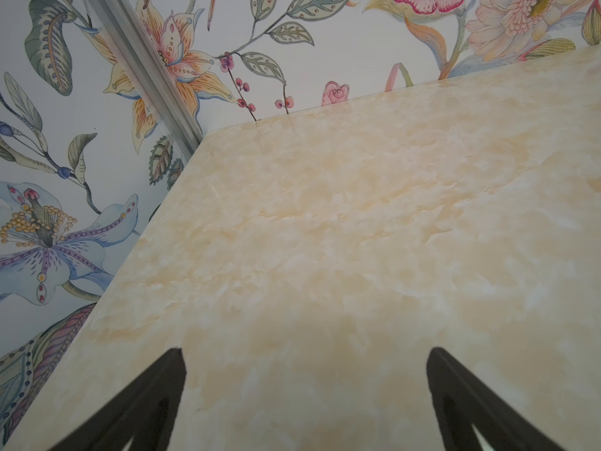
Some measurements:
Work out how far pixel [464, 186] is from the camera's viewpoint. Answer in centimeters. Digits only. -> 23.8
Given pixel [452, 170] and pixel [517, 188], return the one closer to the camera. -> pixel [517, 188]
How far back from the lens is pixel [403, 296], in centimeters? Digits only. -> 18.6
